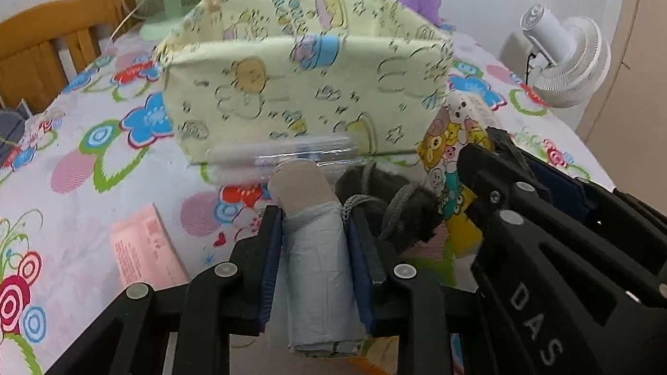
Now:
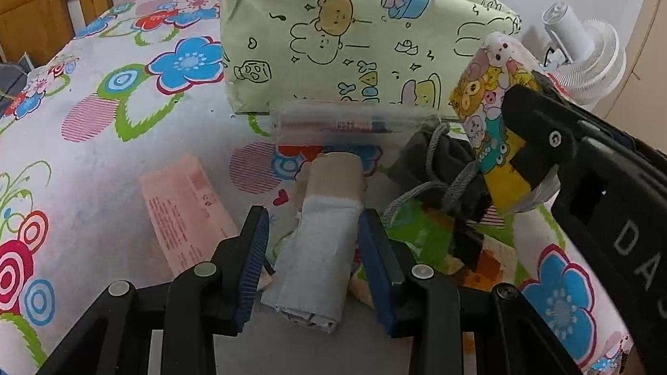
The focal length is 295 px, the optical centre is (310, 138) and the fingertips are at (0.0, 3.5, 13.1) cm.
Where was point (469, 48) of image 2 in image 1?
[394, 84]
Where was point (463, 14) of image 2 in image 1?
[379, 52]
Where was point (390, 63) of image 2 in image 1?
[314, 110]
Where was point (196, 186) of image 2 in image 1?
[150, 232]
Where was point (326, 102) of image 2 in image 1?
[259, 153]
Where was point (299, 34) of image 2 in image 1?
[224, 95]
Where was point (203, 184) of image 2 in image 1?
[156, 230]
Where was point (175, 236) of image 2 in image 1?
[133, 273]
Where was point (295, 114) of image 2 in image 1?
[233, 165]
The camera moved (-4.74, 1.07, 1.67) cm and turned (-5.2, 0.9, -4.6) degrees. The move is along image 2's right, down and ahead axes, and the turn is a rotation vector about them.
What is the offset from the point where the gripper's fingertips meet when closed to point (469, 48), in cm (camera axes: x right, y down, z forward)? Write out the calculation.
Match in image 1: (394, 84)
Lens distortion: too large to triangulate
Depth ≈ 16.6 cm
Right of the camera ≈ 10.4 cm
Down from the camera ≈ -5.9 cm
Offset = (right, down, depth) - fingertips = (10.4, -5.9, 16.6) - (0.0, 3.5, 13.1) = (10.4, -9.4, 3.5) cm
Between the fingers? no
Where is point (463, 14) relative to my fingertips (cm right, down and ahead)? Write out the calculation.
Match in image 1: (379, 52)
Lens distortion: too large to triangulate
Depth ≈ 14.8 cm
Right of the camera ≈ 9.1 cm
Down from the camera ≈ -7.5 cm
Offset = (right, down, depth) - fingertips = (9.1, -7.5, 14.8) - (0.0, 3.5, 13.1) = (9.1, -11.0, 1.7) cm
Between the fingers? no
